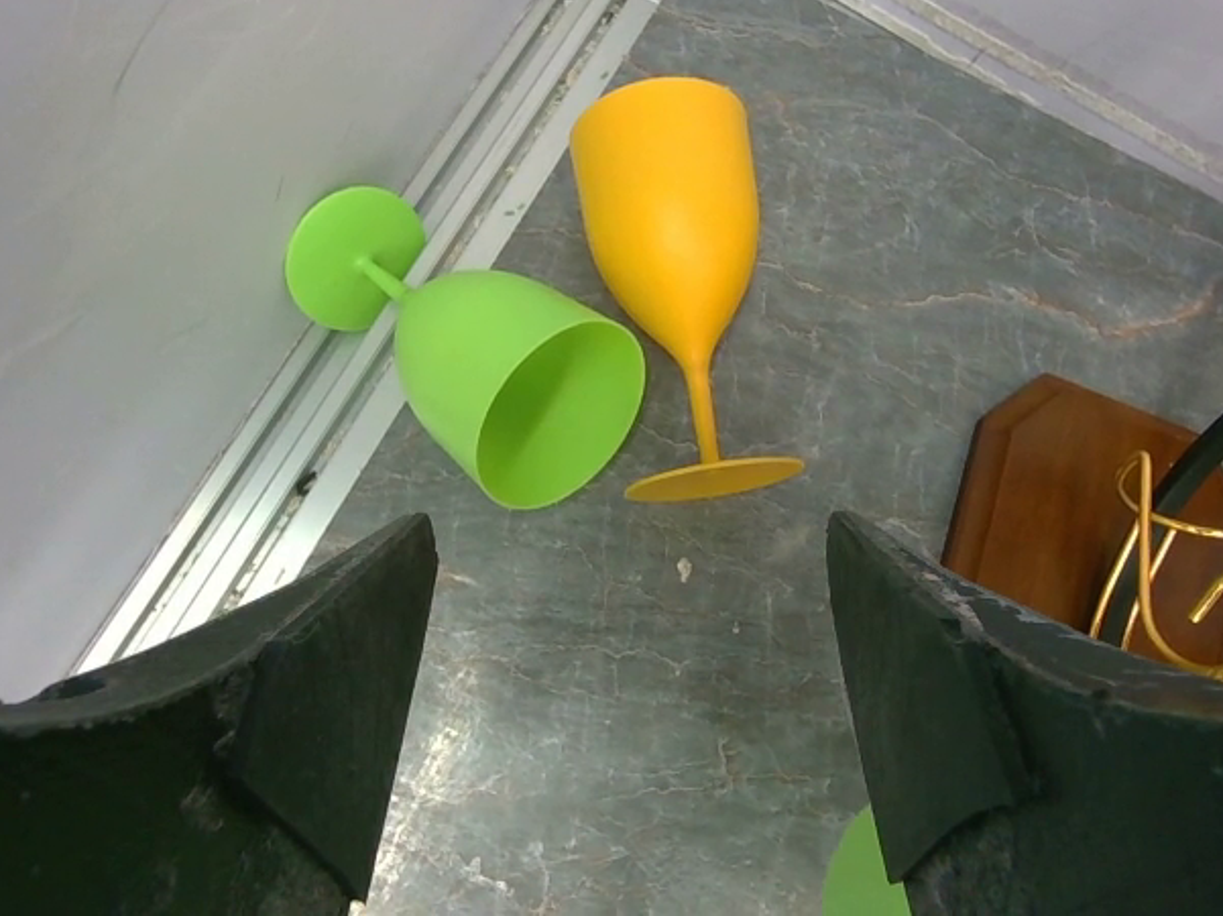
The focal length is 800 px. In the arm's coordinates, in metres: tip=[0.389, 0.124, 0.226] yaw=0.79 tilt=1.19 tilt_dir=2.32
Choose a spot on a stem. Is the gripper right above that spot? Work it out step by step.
Stem: pixel (367, 265)
Where the gripper would land: (580, 616)
Gap right in the picture ~ -0.107 m
Gap up in the picture ~ 0.166 m
Picture right, in the arm's axes = (cos(yaw), sin(yaw)) = (cos(0.79), sin(0.79)) = (0.704, 0.710)
Picture up, in the arm's axes = (-sin(yaw), cos(yaw)) = (-0.710, 0.704)
Move = gap right * picture right + gap up * picture up = -0.107 * (0.704, 0.710) + 0.166 * (-0.710, 0.704) = (-0.193, 0.041) m
Target = tip + move = (0.389, 0.124) + (-0.193, 0.041) = (0.196, 0.165) m
Distance to move = sqrt((-0.193)**2 + 0.041**2) = 0.197 m
Lined up (within 0.02 m)? 0.197 >= 0.02, so no
